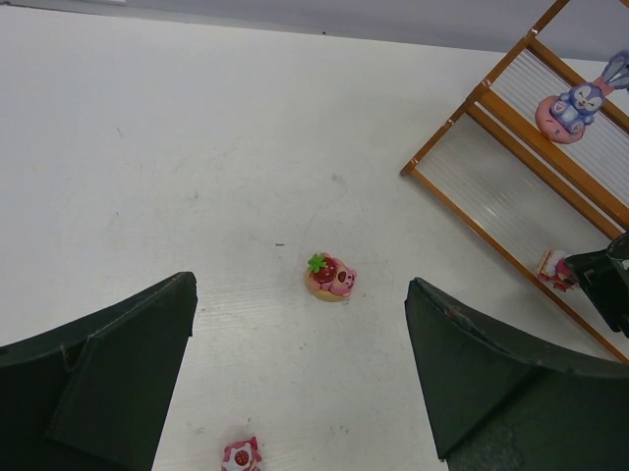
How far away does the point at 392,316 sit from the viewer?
1.649ft

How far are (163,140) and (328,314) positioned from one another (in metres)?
0.314

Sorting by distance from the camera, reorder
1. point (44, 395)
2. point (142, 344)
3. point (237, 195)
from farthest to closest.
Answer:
point (237, 195)
point (142, 344)
point (44, 395)

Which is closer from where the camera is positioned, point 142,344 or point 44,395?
point 44,395

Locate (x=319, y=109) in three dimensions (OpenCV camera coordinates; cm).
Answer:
(1.1, -19.6, 57.9)

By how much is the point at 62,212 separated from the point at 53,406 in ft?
1.531

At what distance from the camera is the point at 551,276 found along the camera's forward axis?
0.489 meters

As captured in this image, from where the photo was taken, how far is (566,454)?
2.36 inches

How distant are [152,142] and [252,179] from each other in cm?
13.8

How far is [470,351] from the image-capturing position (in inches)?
3.53

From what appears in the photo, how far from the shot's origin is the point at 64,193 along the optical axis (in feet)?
1.517

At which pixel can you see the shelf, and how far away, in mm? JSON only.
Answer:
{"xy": [437, 133], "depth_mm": 557}

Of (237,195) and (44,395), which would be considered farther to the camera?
(237,195)

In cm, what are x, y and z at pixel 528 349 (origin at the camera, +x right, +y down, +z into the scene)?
(4.4, 2.3, 7.9)

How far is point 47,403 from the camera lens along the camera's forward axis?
66 mm

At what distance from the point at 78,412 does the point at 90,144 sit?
0.501 meters

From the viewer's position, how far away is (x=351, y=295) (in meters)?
0.500

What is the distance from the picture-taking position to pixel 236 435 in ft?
1.384
